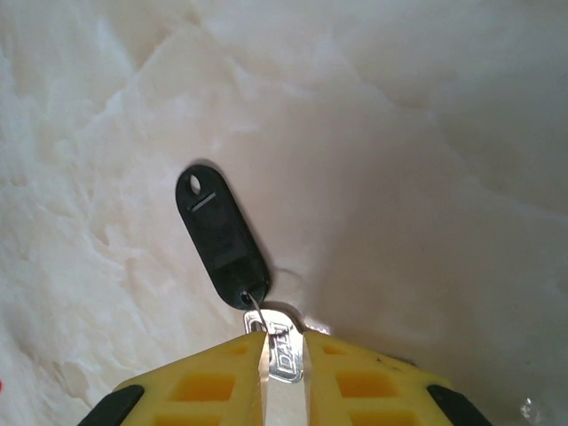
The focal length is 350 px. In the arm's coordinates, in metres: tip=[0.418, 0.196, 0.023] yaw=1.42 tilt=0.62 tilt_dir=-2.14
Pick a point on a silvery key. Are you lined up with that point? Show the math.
Silvery key: at (284, 351)
Where the gripper would land, going straight down: (305, 331)
Error right in the image ≈ -0.008 m
Error up in the image ≈ -0.009 m
Image right, in the arm's axes = (cos(yaw), sin(yaw)) = (cos(1.42), sin(1.42)) = (0.150, 0.989)
Image up, in the arm's axes = (-sin(yaw), cos(yaw)) = (-0.989, 0.150)
Move = error right × image right + error up × image up = -0.008 × (0.150, 0.989) + (-0.009) × (-0.989, 0.150) = (0.008, -0.009) m
Goal = tip + move = (0.418, 0.196) + (0.008, -0.009) = (0.426, 0.187) m
Distance to move = √(0.008² + (-0.009)²) = 0.012 m
Lined up (within 0.02 m)? 0.012 < 0.02, so yes
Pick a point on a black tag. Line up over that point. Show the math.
Black tag: at (220, 234)
Where the gripper would land, going straight down: (305, 331)
Error right in the image ≈ -0.029 m
Error up in the image ≈ 0.026 m
Image right, in the arm's axes = (cos(yaw), sin(yaw)) = (cos(1.42), sin(1.42)) = (0.150, 0.989)
Image up, in the arm's axes = (-sin(yaw), cos(yaw)) = (-0.989, 0.150)
Move = error right × image right + error up × image up = -0.029 × (0.150, 0.989) + 0.026 × (-0.989, 0.150) = (-0.030, -0.025) m
Goal = tip + move = (0.418, 0.196) + (-0.030, -0.025) = (0.388, 0.171) m
Distance to move = √((-0.030)² + (-0.025)²) = 0.039 m
Lined up before the move (within 0.02 m)? 0.039 ≥ 0.02, so no
